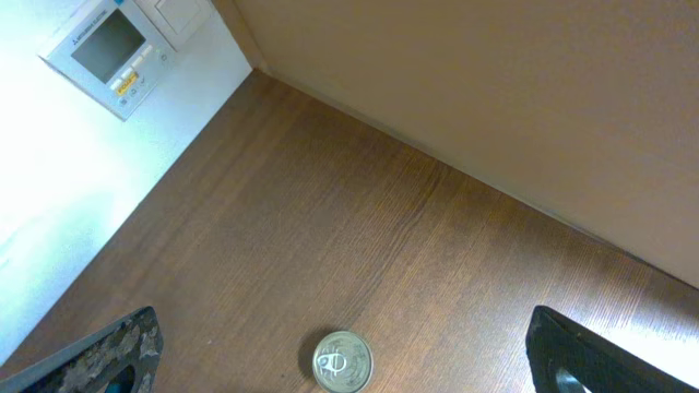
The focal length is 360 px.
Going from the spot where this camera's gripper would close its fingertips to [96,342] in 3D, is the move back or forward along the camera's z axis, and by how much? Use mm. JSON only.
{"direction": "back", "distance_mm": 24}

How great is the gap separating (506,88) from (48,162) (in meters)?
0.559

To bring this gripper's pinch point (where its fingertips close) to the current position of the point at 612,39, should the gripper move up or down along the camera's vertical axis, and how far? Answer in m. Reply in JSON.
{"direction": "up", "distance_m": 0.150}

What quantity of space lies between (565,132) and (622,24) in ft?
0.430

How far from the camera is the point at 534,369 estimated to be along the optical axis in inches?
3.43

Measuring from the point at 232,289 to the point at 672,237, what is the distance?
1.849 feet

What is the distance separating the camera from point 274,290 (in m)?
0.521

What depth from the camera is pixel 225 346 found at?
50.3 cm

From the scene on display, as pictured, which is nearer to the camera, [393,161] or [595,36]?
[595,36]

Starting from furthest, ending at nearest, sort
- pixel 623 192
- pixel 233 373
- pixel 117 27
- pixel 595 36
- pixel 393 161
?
pixel 393 161
pixel 233 373
pixel 117 27
pixel 623 192
pixel 595 36

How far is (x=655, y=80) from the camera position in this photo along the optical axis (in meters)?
0.266

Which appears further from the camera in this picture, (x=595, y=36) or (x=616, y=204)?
(x=616, y=204)

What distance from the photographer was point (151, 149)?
0.579 m

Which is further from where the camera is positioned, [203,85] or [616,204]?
[203,85]

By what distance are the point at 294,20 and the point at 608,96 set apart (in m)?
0.384

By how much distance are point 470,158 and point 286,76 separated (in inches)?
14.04

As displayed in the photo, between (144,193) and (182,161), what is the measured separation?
85 millimetres

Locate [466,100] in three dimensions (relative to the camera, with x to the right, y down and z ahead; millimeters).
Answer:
(140, -110, 411)

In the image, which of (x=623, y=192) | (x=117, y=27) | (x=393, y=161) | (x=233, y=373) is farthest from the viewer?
(x=393, y=161)

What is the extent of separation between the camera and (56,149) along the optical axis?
45.3 centimetres

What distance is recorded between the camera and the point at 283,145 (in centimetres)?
61.2

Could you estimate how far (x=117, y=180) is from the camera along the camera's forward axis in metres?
0.555

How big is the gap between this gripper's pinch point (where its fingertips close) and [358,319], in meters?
0.418

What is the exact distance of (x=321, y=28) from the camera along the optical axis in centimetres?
46.5

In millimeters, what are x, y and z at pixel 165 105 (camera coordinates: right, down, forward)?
(-287, -143, 558)

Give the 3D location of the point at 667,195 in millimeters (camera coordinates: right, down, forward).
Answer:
(320, 1, 350)

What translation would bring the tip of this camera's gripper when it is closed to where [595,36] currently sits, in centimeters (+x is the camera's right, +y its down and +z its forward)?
(18.9, -15.5, 17.0)
